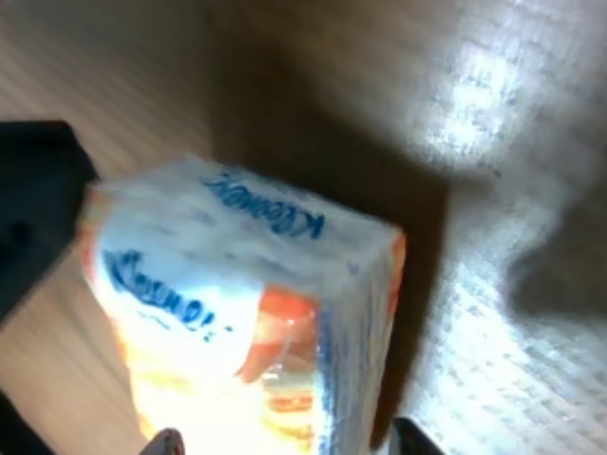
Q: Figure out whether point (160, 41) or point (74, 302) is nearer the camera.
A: I'd say point (160, 41).
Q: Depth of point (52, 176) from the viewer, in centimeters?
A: It's about 10.4 cm away.
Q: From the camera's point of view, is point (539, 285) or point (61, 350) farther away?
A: Point (61, 350) lies farther out.
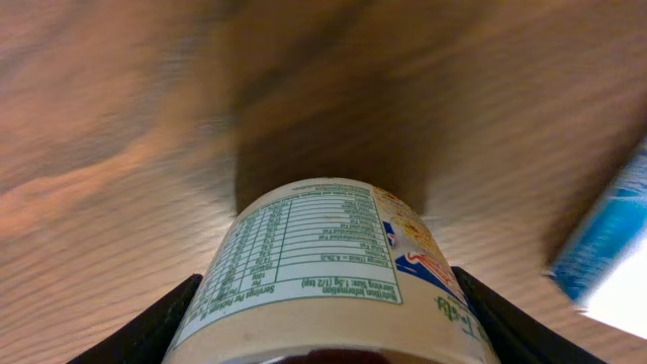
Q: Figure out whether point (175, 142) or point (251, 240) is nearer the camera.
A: I'd say point (251, 240).
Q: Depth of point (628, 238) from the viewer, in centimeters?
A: It's about 9.8 cm away.
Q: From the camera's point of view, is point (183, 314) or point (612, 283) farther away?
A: Point (612, 283) lies farther out.
